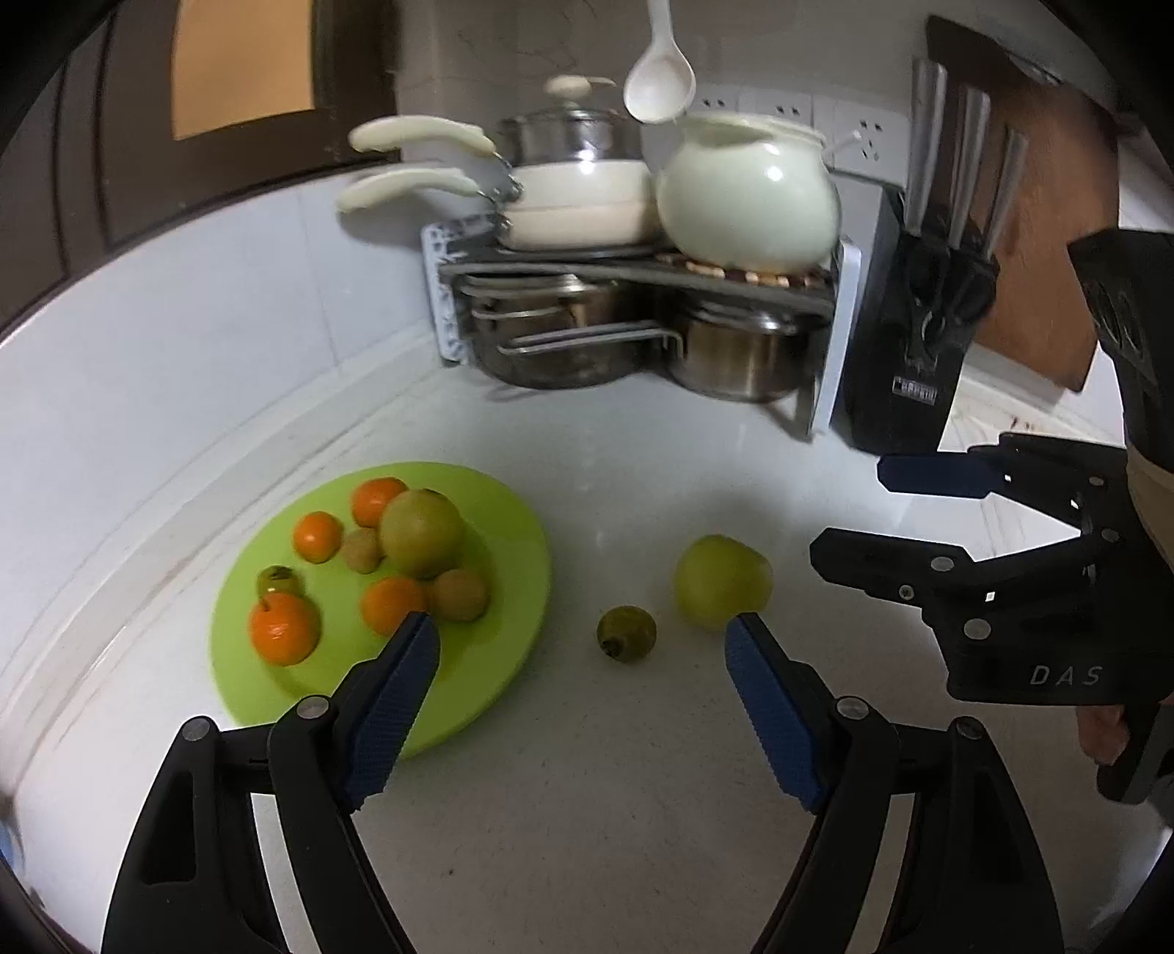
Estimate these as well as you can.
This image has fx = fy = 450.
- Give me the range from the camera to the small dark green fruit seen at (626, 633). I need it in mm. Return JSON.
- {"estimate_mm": 200}
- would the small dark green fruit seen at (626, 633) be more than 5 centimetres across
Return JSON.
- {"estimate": false}
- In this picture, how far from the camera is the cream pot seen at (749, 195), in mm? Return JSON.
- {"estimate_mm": 247}
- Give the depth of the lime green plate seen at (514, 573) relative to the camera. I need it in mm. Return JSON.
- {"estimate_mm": 239}
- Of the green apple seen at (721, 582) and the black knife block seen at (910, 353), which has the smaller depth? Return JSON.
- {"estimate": "green apple"}
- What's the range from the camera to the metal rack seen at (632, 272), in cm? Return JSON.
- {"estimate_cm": 32.6}
